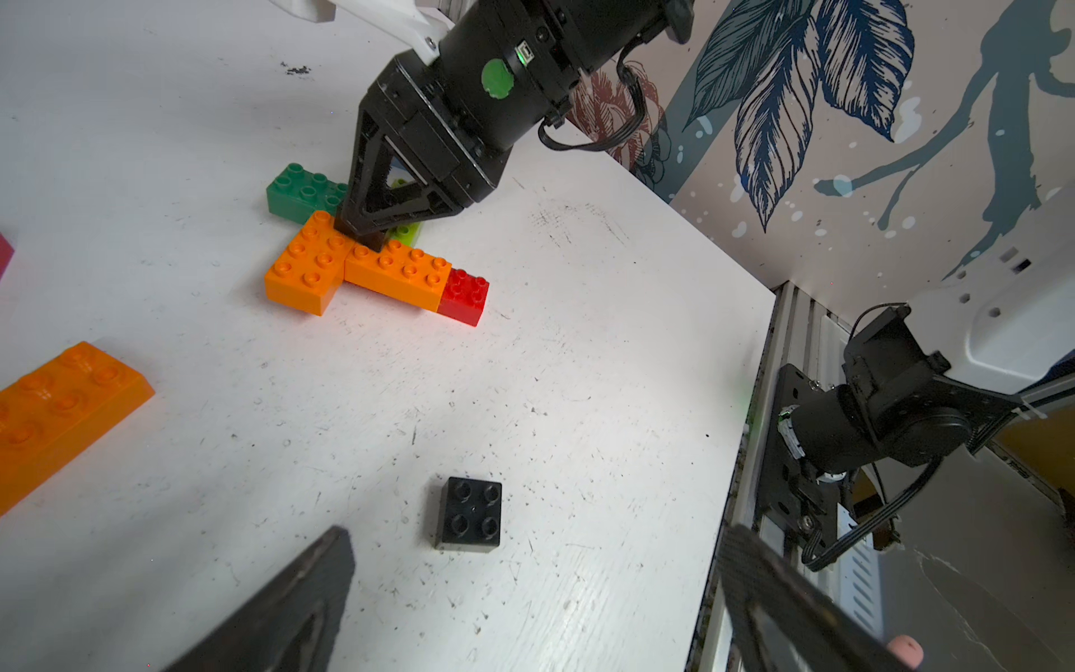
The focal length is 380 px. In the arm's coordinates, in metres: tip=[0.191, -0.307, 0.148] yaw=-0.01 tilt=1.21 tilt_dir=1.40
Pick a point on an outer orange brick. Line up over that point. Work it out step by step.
Outer orange brick: pixel (304, 278)
Where the gripper would land: (431, 609)
Error right in the image ~ -0.107 m
Error up in the image ~ 0.141 m
Image right, in the arm's axes = (cos(yaw), sin(yaw)) = (cos(-0.01), sin(-0.01)) = (1.000, -0.010)
Image up, in the arm's axes = (-sin(yaw), cos(yaw)) = (0.010, 1.000)
Move = error right * image right + error up * image up = -0.107 * (1.000, -0.010) + 0.141 * (0.010, 1.000) = (-0.106, 0.142) m
New position = tip + move = (0.191, -0.307) + (-0.106, 0.142) = (0.085, -0.165) m
Distance to move = sqrt((-0.106)**2 + 0.142**2) = 0.177 m
Lined up before moving (within 0.02 m)? 0.177 >= 0.02, so no
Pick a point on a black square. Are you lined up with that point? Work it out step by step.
Black square: pixel (468, 530)
Where the gripper would land: (431, 609)
Error right in the image ~ 0.010 m
Error up in the image ~ 0.030 m
Image right, in the arm's axes = (cos(yaw), sin(yaw)) = (cos(-0.01), sin(-0.01)) = (1.000, -0.010)
Image up, in the arm's axes = (-sin(yaw), cos(yaw)) = (0.010, 1.000)
Move = error right * image right + error up * image up = 0.010 * (1.000, -0.010) + 0.030 * (0.010, 1.000) = (0.010, 0.030) m
New position = tip + move = (0.191, -0.307) + (0.010, 0.030) = (0.201, -0.277) m
Distance to move = sqrt(0.010**2 + 0.030**2) = 0.032 m
Lined up (within 0.02 m)? 0.032 >= 0.02, so no
